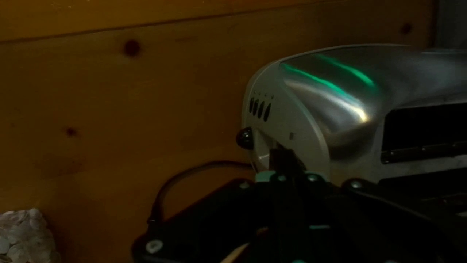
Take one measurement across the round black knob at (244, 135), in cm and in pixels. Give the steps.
Physical size ≈ 2.2 cm
Opposite edges: (244, 128), (244, 148)
Size in the image = 148 - 128 = 20 px
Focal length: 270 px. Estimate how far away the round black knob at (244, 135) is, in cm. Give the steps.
Distance = focal length * physical size / size in the image = 270 * 2.2 / 20 = 29.7 cm
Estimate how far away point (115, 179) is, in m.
0.35
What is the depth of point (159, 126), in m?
0.34
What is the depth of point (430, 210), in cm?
10.3
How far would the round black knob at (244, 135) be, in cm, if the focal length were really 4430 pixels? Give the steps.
Distance = focal length * physical size / size in the image = 4430 * 2.2 / 20 = 487.3 cm
